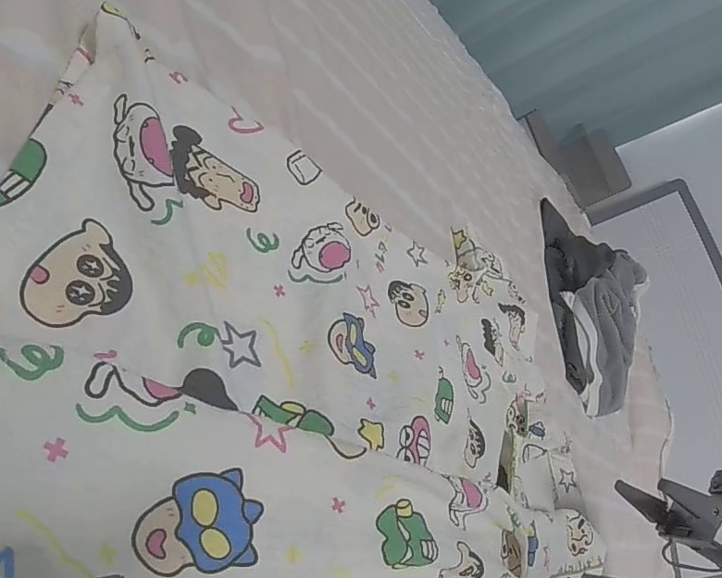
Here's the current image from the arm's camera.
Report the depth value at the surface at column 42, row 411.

about 12.5 cm

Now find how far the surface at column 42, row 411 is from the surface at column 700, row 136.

about 230.0 cm

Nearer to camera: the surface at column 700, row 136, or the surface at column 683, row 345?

the surface at column 683, row 345

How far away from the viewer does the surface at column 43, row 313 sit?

about 15.3 cm

